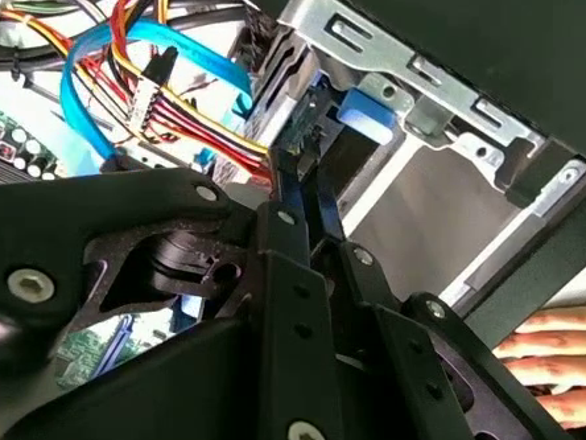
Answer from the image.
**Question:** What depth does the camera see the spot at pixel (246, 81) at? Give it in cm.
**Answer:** About 20.5 centimetres from the camera.

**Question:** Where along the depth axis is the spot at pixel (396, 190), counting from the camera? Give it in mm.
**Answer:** Roughly 300 millimetres.

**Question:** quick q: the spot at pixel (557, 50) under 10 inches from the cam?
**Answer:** Yes

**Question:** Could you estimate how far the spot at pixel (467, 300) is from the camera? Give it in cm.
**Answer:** Roughly 18.1 centimetres.

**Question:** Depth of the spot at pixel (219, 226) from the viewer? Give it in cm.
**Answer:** It's about 11.3 centimetres away.

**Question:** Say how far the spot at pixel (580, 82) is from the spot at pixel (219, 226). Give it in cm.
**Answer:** About 10.2 centimetres, straight-line.

